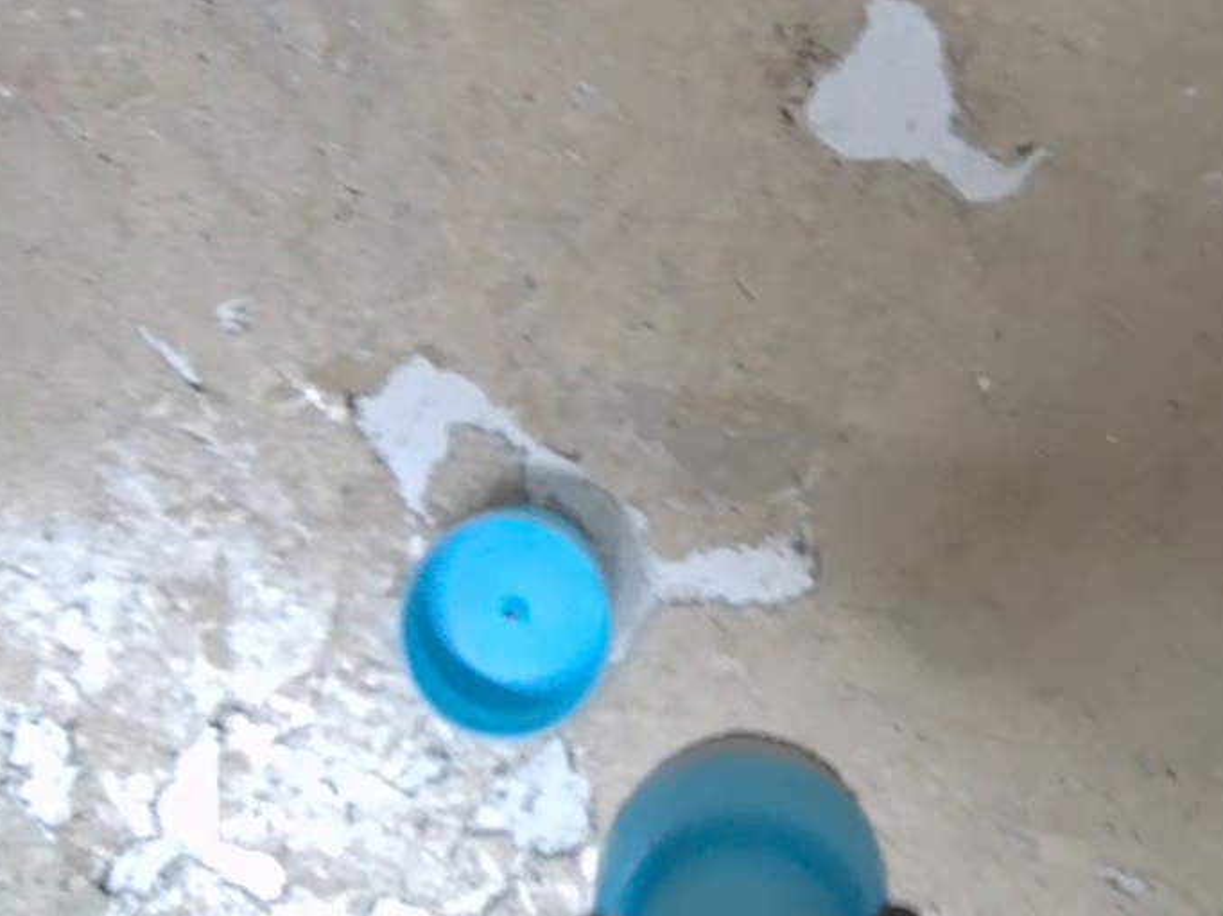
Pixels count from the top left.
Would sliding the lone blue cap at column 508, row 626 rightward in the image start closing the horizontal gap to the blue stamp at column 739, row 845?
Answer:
yes
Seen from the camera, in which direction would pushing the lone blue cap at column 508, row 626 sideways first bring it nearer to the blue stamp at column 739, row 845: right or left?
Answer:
right
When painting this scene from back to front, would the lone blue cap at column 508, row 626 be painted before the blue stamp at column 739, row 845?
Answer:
yes
